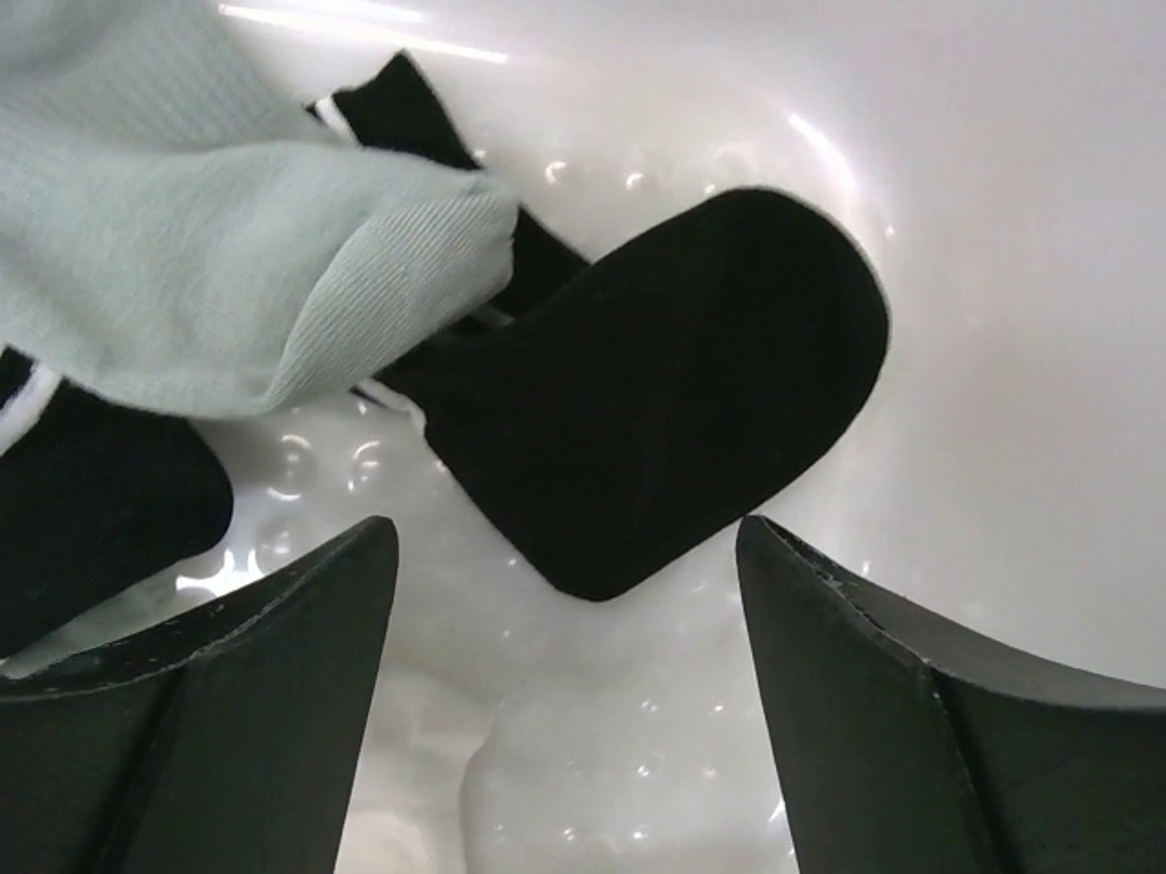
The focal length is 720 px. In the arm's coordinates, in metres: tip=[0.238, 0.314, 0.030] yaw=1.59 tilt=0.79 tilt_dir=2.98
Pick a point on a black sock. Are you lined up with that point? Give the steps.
Black sock: pixel (675, 383)
Going straight down, the gripper lands at: (563, 537)
Gap right in the image ≈ 0.021 m
Gap up in the image ≈ 0.033 m
Image right, in the arm's axes = (cos(yaw), sin(yaw)) = (cos(1.59), sin(1.59)) = (-0.019, 1.000)
Image up, in the arm's axes = (-sin(yaw), cos(yaw)) = (-1.000, -0.019)
Move = gap right × image right + gap up × image up = 0.021 × (-0.019, 1.000) + 0.033 × (-1.000, -0.019) = (-0.033, 0.020) m
Target = tip + move = (0.238, 0.314) + (-0.033, 0.020) = (0.205, 0.334) m
Length of the move = √((-0.033)² + 0.020²) = 0.039 m
Lined up (within 0.02 m)? 0.039 ≥ 0.02, so no
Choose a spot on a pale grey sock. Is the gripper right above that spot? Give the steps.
Pale grey sock: pixel (201, 274)
Going straight down, the gripper lands at: (563, 537)
Gap right in the image ≈ -0.061 m
Gap up in the image ≈ 0.049 m
Image right, in the arm's axes = (cos(yaw), sin(yaw)) = (cos(1.59), sin(1.59)) = (-0.019, 1.000)
Image up, in the arm's axes = (-sin(yaw), cos(yaw)) = (-1.000, -0.019)
Move = gap right × image right + gap up × image up = -0.061 × (-0.019, 1.000) + 0.049 × (-1.000, -0.019) = (-0.048, -0.062) m
Target = tip + move = (0.238, 0.314) + (-0.048, -0.062) = (0.190, 0.252) m
Length of the move = √((-0.048)² + (-0.062)²) = 0.078 m
Lined up (within 0.02 m)? 0.078 ≥ 0.02, so no
